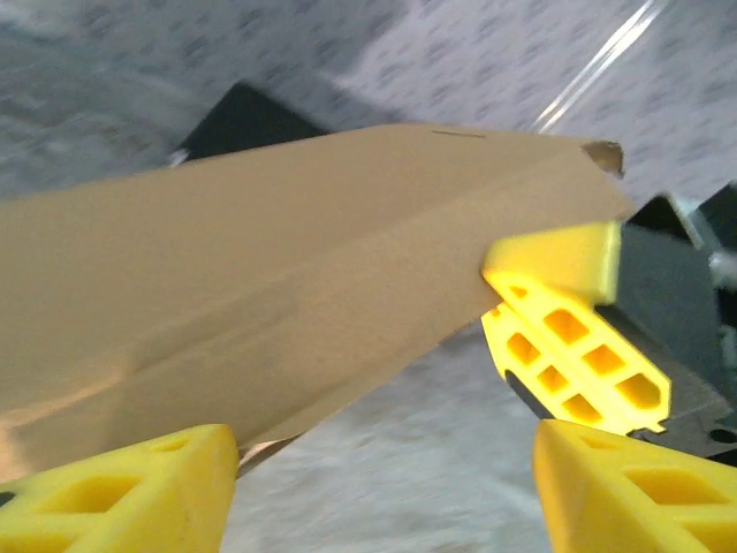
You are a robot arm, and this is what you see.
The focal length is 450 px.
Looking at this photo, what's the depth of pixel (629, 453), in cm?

7.3cm

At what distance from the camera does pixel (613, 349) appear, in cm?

11.7cm

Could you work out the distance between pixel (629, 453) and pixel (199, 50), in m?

0.700m

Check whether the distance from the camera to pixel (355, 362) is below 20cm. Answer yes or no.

yes

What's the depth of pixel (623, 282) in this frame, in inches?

4.6in

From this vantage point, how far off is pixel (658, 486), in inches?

2.8in

